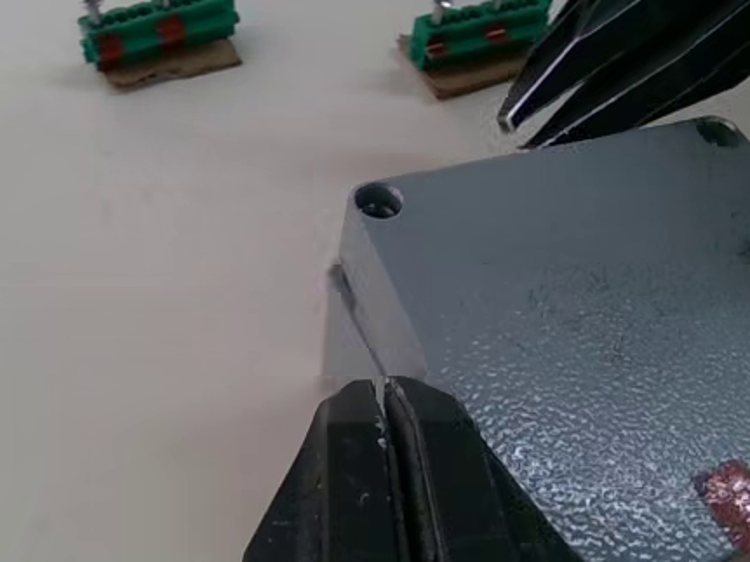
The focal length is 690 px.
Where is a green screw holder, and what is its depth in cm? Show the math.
Pixel: (481, 30)
Endpoints: (409, 50), (547, 14)
Apparent size = √((547 - 409)² + (50 - 14)²) = 143 px
Physical size ≈ 4.5 cm
Distance from the camera = focal length × physical size / apparent size = 690 × 4.5 / 143 = 21.7 cm
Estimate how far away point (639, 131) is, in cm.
12.8
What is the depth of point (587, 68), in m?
0.130
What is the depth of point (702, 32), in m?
0.121
